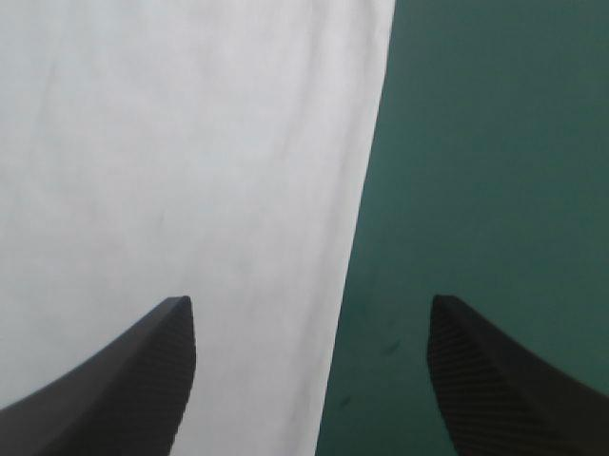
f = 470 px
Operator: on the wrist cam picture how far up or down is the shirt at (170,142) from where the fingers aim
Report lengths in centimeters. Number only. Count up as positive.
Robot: 2.1
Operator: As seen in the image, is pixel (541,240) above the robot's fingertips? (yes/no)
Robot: Yes
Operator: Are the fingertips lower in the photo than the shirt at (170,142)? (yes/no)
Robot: Yes
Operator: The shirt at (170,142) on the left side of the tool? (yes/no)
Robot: Yes
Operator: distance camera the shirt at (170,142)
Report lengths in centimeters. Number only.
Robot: 23.0
